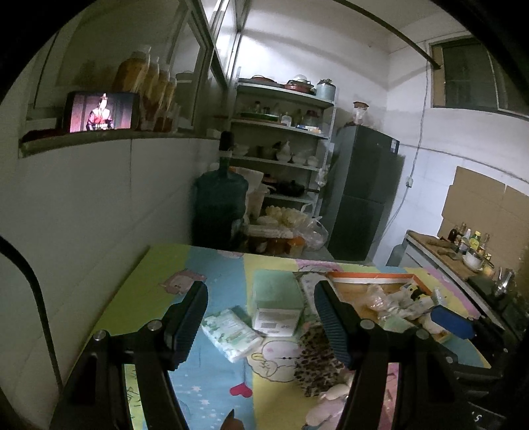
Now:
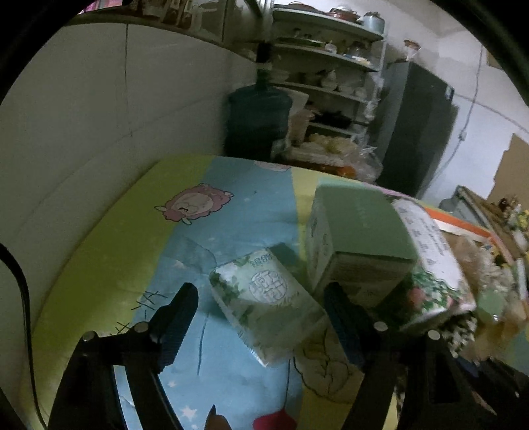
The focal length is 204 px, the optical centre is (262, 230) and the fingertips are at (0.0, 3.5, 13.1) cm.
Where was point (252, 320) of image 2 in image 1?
[224, 339]
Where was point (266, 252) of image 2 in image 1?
[228, 310]
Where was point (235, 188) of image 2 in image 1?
[207, 272]
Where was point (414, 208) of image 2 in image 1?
[316, 277]
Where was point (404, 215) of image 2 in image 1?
[306, 284]
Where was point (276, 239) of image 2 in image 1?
[234, 303]
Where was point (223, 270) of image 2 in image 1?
[208, 319]
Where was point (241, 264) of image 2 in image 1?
[216, 316]
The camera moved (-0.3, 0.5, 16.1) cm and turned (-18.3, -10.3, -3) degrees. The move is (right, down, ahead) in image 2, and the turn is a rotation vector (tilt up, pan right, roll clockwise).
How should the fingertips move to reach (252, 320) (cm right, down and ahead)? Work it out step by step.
Match in image 1: (224, 339)
Lens distortion: too large to triangulate
Estimated depth: about 11.3 cm
Right of the camera: about -0.6 cm
Down from the camera: about 5.3 cm
Offset = (right, down, depth) - fingertips = (-0.6, 5.3, 11.3) - (0.0, 3.5, 13.1) = (-0.6, 1.8, -1.8) cm
Between the fingers? maybe
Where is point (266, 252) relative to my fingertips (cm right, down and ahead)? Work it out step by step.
Match in image 1: (228, 310)
Lens distortion: too large to triangulate
Estimated depth: about 15.4 cm
Right of the camera = (x - centre x) * depth / focal length = (266 - 262) * 15.4 / 204 = 0.3 cm
Down from the camera = (y - centre y) * depth / focal length = (252 - 230) * 15.4 / 204 = 1.7 cm
Offset = (right, down, depth) - fingertips = (0.3, 1.7, 15.4) - (0.0, 3.5, 13.1) = (0.3, -1.8, 2.3) cm
Between the fingers? no
